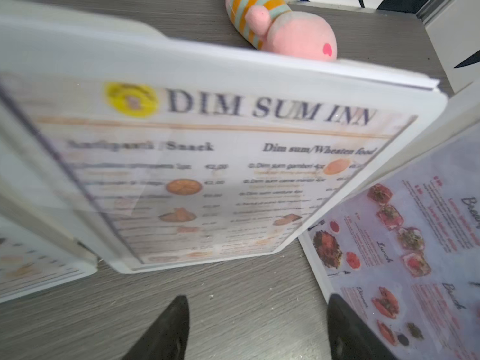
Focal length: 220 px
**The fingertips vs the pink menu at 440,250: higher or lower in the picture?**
The fingertips are lower in the picture.

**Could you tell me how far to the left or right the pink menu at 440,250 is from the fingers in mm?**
Should be 131 mm right.

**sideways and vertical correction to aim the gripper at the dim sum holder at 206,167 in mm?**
The move is 22 mm left and 50 mm up.

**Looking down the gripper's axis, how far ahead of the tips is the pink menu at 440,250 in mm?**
Looks like 54 mm.

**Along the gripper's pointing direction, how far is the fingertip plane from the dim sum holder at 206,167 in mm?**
Approx. 29 mm.

